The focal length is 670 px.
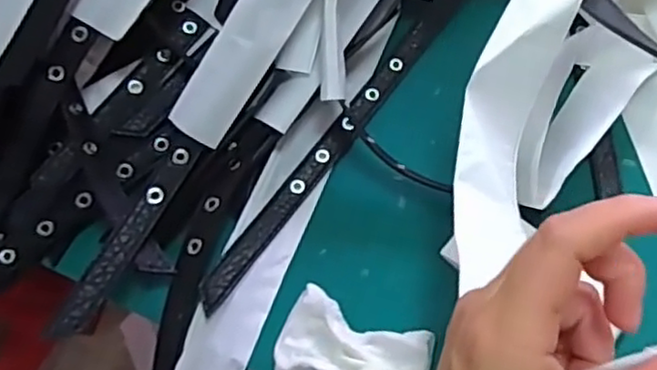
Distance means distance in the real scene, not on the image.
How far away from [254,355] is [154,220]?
10.8 centimetres

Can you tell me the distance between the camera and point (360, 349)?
0.439 m

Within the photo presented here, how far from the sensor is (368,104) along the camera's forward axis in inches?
19.74

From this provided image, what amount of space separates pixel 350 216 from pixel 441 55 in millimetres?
143

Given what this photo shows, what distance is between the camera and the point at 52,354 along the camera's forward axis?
4.167ft

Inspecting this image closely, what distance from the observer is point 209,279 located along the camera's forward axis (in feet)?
1.538

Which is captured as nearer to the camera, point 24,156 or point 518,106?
point 518,106

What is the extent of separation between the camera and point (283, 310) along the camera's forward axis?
462 mm

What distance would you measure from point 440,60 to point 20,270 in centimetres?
32.8

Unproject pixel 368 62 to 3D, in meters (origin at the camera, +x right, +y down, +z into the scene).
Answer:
(0.033, -0.097, 0.520)

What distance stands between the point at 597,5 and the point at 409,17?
0.565 feet

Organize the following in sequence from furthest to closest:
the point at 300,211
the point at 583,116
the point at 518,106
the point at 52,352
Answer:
the point at 52,352 > the point at 300,211 > the point at 583,116 > the point at 518,106

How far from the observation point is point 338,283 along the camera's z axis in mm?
458

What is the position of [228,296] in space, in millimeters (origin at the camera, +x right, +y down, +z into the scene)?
(-61, 70, 466)

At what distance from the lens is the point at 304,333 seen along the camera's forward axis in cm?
45.1

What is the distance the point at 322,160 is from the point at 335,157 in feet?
0.033

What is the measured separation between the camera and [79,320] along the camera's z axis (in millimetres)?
455

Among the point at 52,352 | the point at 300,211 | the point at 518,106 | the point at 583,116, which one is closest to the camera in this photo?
the point at 518,106

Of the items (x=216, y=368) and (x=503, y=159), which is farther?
(x=216, y=368)

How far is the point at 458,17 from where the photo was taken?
499 mm

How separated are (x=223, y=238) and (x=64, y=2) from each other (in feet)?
0.599

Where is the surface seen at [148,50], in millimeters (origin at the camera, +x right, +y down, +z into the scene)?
(-126, -100, 504)

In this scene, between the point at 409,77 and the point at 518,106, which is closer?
the point at 518,106
